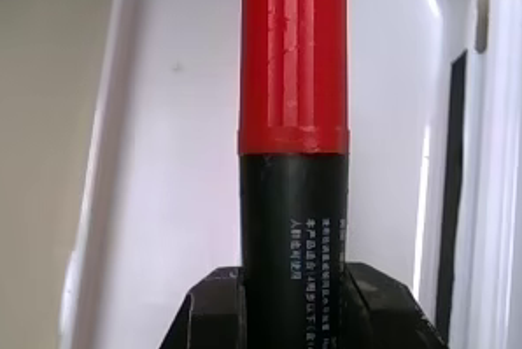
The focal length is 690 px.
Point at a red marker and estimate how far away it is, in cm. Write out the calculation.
Position in the image: (295, 58)
Edges: (244, 262), (344, 262)
Size in pixels = 344 − 244 = 100 px
Actual size ≈ 1.5 cm
Distance from the camera = focal length × actual size ÷ size in pixels = 690 × 1.5 ÷ 100 = 10.3 cm
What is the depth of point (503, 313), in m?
0.15
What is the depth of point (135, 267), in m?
0.16
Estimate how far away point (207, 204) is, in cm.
16.0
